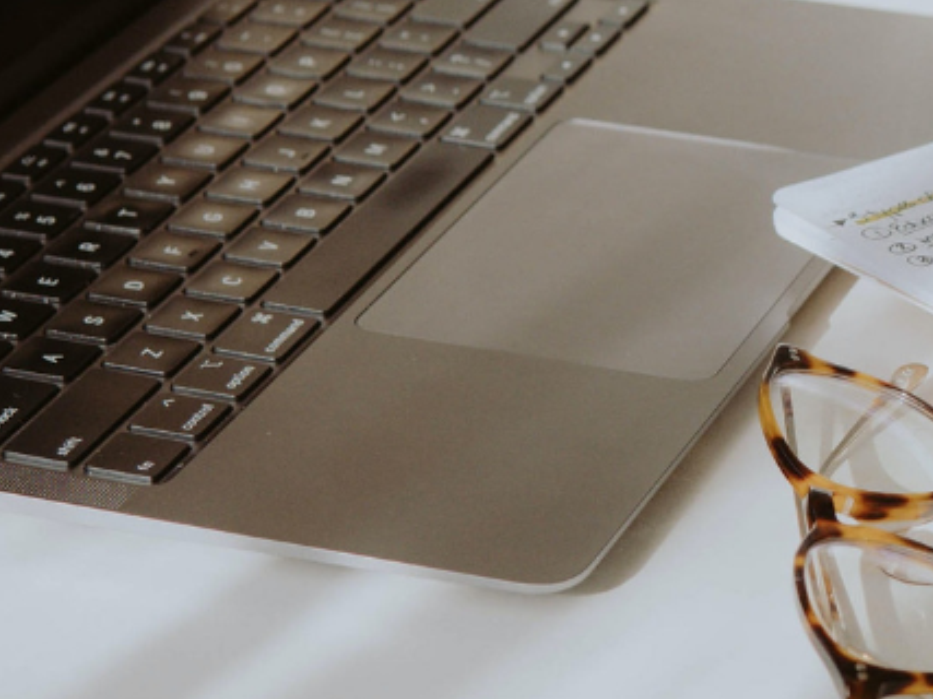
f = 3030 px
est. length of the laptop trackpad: 12.9 cm
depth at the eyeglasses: 69.5 cm
